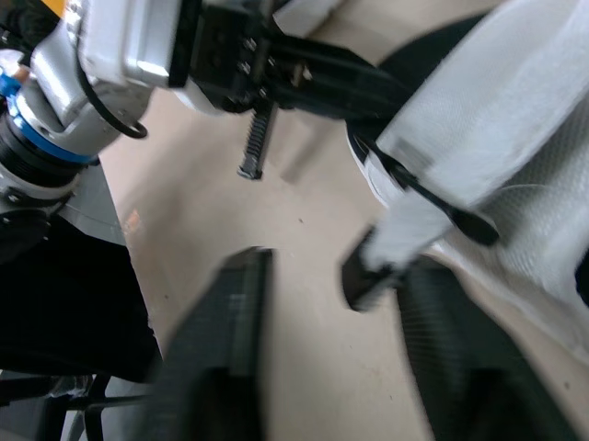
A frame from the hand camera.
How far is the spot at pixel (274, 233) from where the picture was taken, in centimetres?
about 20.0 cm
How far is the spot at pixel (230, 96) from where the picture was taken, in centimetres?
about 16.4 cm
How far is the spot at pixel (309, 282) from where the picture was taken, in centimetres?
about 17.3 cm
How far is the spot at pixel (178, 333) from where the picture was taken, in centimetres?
about 6.4 cm
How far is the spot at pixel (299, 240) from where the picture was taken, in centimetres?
about 18.8 cm
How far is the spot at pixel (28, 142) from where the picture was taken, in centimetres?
about 22.4 cm
